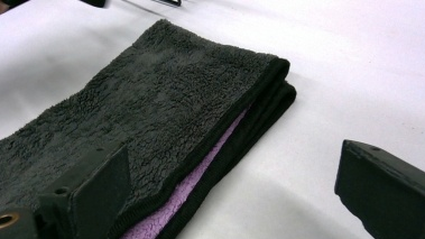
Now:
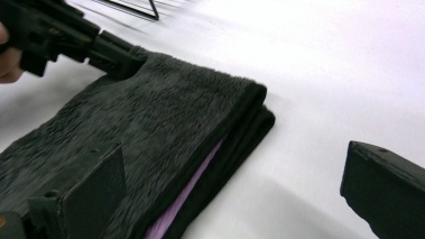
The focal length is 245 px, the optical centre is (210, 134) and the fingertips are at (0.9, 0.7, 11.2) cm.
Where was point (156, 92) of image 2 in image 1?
[182, 67]
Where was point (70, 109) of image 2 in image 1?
[98, 81]
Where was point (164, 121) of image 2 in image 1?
[190, 92]
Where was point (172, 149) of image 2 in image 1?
[198, 116]
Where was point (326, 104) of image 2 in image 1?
[346, 83]
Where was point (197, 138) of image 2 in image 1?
[222, 107]
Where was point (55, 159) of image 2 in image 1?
[85, 126]
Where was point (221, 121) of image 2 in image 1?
[246, 92]
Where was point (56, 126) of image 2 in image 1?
[86, 96]
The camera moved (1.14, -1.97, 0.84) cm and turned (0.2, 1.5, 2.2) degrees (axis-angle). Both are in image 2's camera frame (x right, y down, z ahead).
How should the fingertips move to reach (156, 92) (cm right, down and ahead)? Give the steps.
In image 1: (182, 67)
Lens distortion: small
Without the rotation = (182, 67) rotated by (-0.2, -1.5, -2.2) degrees = (173, 69)
Shift in y = 69 - 92 = -23 px
Pixels from centre = 69 - 134 = -65 px
Depth = (focal length * move down - pixels from centre * move ahead) / shift = (245 * (-1.97) - (-65) * 0.84) / (-23) = (-482.65 - (-54.6)) / (-23) = -428.05 / (-23) = 18.6 cm
Right of the camera = (x - centre x) * depth / focal length = (156 - 210) * 18.6 / 245 = -4.1 cm
Down from the camera = (y - centre y) * depth / focal length = (92 - 134) * 18.6 / 245 = -3.2 cm
Offset = (right, down, depth) - fingertips = (-4.1, -3.2, 18.6) - (0.9, 0.7, 11.2) = (-5.0, -3.9, 7.4) cm
Is that point where the fingertips would close? no
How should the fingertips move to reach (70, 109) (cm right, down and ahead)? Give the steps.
In image 1: (98, 81)
Lens distortion: small
Without the rotation = (98, 81) rotated by (-0.2, -1.5, -2.2) degrees = (88, 86)
Shift in y = 86 - 109 = -23 px
Pixels from centre = 86 - 134 = -48 px
Depth = (focal length * move down - pixels from centre * move ahead) / shift = (245 * (-1.97) - (-48) * 0.84) / (-23) = (-482.65 - (-40.32)) / (-23) = -442.33 / (-23) = 19.2 cm
Right of the camera: about -11.1 cm
Down from the camera: about -2.0 cm
Offset = (right, down, depth) - fingertips = (-11.1, -2.0, 19.2) - (0.9, 0.7, 11.2) = (-12.0, -2.7, 8.0) cm
Is that point where the fingertips would close? no
